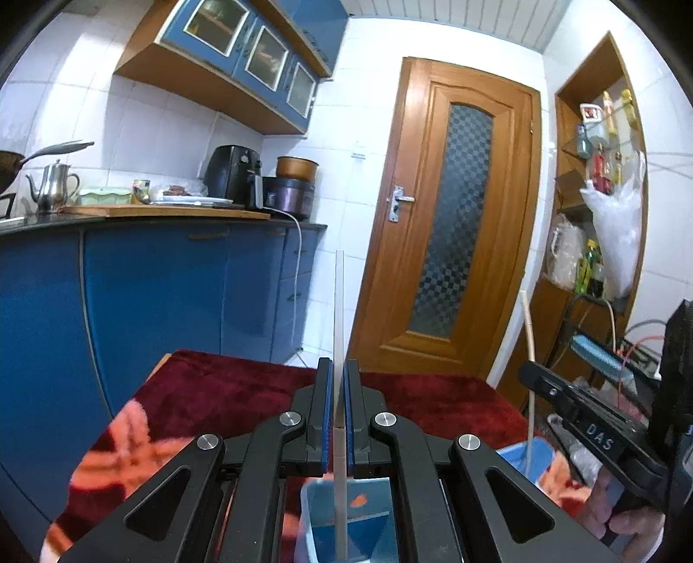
The spot at pixel <185, 315> has a depth from the camera of 25.6 inches.
Looking at the spot at pixel <539, 176> and the spot at pixel <131, 350>, the one further back is the spot at pixel <539, 176>.
In this image, the depth of the spot at pixel <277, 124> is roughly 47.5 inches.
Relative to the camera, the spot at pixel <378, 346> sits at a depth of 56.6 inches.
In camera coordinates, the spot at pixel <469, 260> has a depth of 49.4 inches.
Seen from the camera, the spot at pixel <366, 376> lies at a depth of 16.0 inches.
Taking depth into account, the spot at pixel <378, 346> and the spot at pixel <185, 315> are 40.7 inches apart.
